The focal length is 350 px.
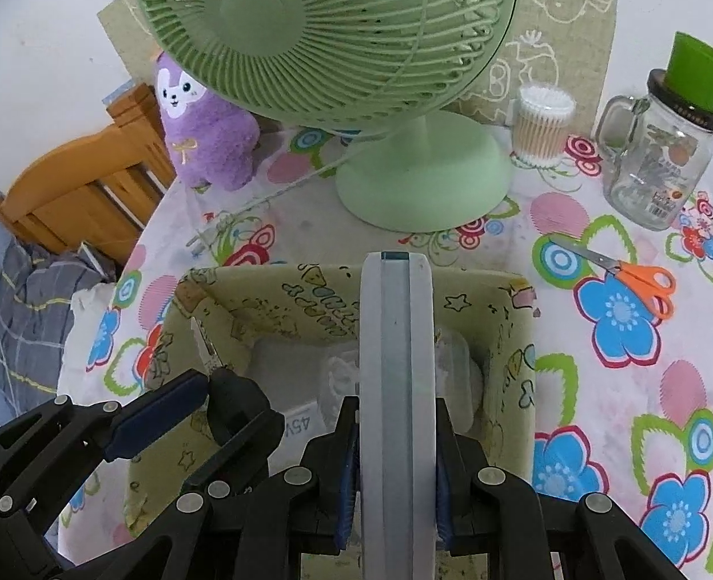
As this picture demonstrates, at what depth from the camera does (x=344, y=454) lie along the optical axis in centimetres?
8.4

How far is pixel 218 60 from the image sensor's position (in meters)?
0.154

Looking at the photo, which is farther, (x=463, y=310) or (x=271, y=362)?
(x=271, y=362)

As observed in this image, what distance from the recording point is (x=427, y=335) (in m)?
0.090

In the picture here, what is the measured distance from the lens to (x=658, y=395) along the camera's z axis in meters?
0.178

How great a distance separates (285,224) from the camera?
339 mm

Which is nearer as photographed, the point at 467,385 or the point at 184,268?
the point at 467,385

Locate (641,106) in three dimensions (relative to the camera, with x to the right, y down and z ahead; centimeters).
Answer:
(22.0, -15.6, 18.4)

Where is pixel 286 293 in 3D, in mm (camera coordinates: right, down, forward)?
(-38, 2, 190)

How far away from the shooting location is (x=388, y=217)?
304 millimetres

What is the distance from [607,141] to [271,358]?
0.348m

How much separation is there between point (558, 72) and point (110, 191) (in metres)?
0.823

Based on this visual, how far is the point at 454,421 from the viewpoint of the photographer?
168mm

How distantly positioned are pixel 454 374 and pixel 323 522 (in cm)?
12.6

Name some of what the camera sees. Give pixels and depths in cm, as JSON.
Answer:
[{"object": "flowered tablecloth", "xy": [681, 415], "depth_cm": 16.4}, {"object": "key", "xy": [230, 399], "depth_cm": 13.7}, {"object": "box", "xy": [510, 362], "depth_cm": 14.0}, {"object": "calculator", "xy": [395, 415], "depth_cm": 8.6}]

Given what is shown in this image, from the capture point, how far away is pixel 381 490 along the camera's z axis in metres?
0.079

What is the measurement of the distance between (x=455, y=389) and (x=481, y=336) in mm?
36

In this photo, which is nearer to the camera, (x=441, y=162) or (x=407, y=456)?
(x=407, y=456)
